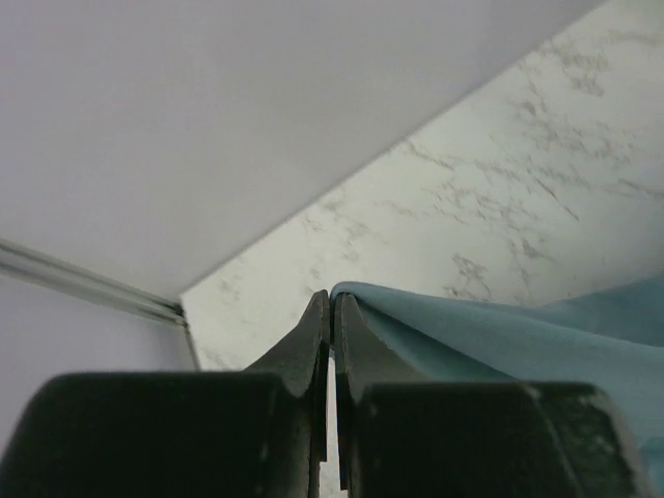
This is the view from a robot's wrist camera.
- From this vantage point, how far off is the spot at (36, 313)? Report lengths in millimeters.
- 507mm
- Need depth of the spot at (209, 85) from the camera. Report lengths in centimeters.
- 46.2cm
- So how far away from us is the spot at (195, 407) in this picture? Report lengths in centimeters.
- 3.3cm
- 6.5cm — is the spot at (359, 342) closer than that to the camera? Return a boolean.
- false
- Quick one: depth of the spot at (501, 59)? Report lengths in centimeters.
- 63.4cm
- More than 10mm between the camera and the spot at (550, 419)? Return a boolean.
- true
